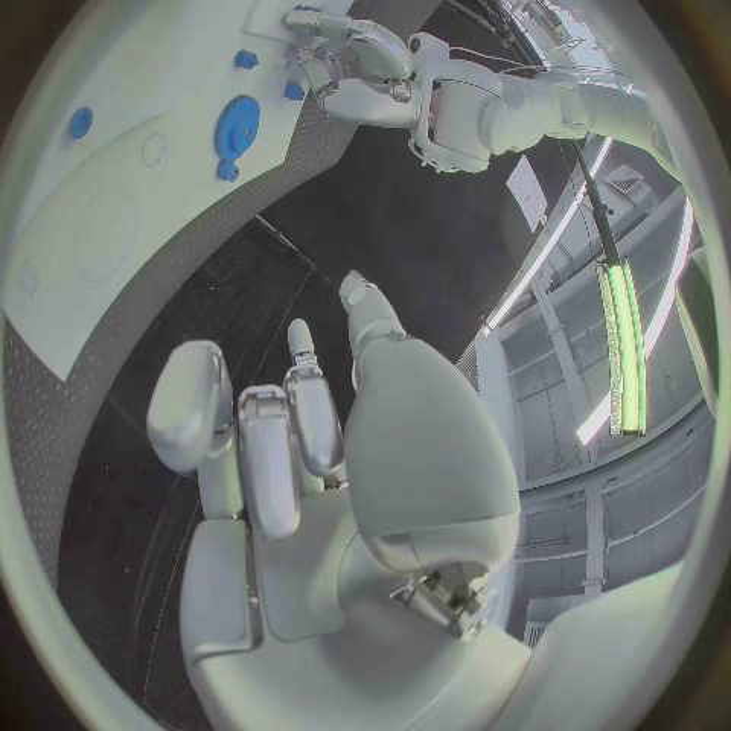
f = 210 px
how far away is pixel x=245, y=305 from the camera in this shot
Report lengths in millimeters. 697 mm
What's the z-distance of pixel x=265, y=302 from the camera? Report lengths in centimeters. 75 cm
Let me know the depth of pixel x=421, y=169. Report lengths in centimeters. 74 cm
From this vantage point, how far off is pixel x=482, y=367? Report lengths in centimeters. 203 cm
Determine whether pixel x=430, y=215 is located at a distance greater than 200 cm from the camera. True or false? False
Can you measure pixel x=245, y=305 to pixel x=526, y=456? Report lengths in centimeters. 317 cm
